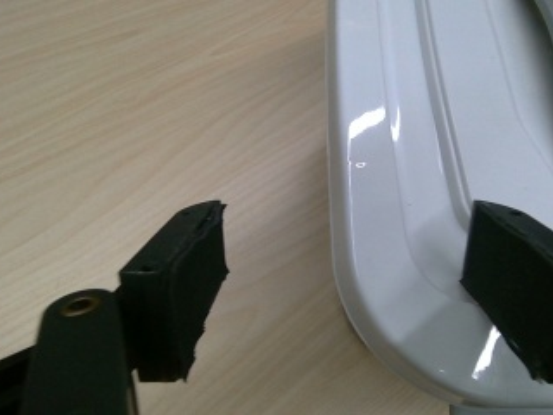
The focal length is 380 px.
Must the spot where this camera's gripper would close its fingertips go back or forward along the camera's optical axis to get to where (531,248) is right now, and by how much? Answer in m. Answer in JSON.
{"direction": "back", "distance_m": 0.045}

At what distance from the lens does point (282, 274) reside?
9.13 inches

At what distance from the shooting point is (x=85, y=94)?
294 millimetres

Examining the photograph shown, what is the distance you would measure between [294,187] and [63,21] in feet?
0.81

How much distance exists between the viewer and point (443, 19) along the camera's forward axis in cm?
14.6

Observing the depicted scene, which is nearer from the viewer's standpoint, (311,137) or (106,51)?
(311,137)

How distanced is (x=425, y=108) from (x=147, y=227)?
0.18 metres

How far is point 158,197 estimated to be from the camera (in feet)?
0.84

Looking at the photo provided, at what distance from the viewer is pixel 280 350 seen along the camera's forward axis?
213mm

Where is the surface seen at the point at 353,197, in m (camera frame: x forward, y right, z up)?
(0.107, 0.022, 0.003)

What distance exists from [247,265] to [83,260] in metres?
0.10

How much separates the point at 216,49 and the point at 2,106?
6.32 inches

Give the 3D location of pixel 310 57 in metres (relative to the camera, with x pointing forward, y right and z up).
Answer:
(0.312, 0.029, 0.125)

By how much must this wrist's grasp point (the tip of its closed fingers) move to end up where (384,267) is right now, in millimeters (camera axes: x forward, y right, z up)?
(-13, 9, -9)

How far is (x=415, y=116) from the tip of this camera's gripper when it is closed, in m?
0.05

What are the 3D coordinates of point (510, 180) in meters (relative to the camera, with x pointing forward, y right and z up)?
(0.119, 0.079, 0.009)

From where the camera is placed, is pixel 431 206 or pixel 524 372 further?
pixel 431 206

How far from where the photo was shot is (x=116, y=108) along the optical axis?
0.946 feet

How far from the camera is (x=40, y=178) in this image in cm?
26.2

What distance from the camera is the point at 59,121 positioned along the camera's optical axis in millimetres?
282

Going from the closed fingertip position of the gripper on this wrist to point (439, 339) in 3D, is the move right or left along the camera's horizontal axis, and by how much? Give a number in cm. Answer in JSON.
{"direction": "right", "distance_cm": 2.1}

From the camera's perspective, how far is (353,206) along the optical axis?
0.11 meters

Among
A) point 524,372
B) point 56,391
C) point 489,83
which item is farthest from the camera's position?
point 489,83

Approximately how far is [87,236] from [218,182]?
0.09 metres

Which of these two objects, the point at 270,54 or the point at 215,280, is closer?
the point at 215,280

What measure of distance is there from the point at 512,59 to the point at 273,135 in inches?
6.51

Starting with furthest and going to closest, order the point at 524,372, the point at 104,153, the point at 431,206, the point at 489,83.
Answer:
the point at 104,153
the point at 489,83
the point at 431,206
the point at 524,372
